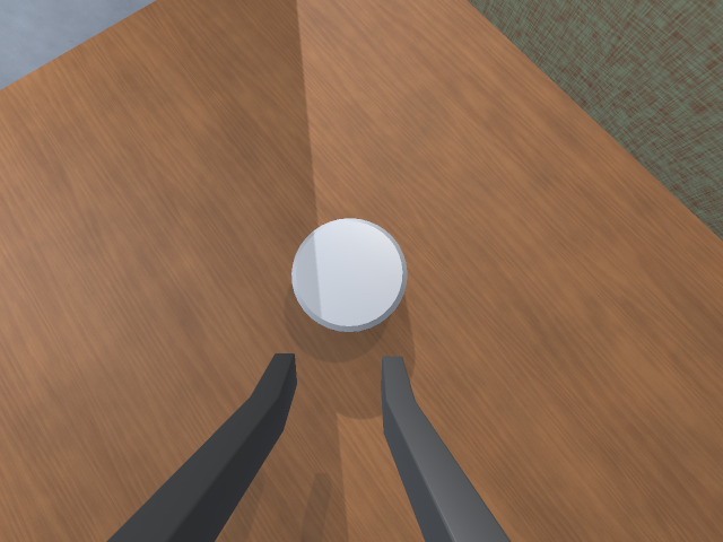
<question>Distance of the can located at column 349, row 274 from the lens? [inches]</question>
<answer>8.4 inches.</answer>
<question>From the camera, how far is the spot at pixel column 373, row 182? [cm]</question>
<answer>26.4 centimetres.</answer>
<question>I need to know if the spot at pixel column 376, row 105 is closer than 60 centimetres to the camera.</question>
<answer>Yes.</answer>
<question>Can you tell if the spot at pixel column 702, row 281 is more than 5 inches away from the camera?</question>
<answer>Yes.</answer>
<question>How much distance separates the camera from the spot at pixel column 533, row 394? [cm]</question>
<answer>23.0 centimetres.</answer>
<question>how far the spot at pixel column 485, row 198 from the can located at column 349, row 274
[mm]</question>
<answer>144 millimetres.</answer>
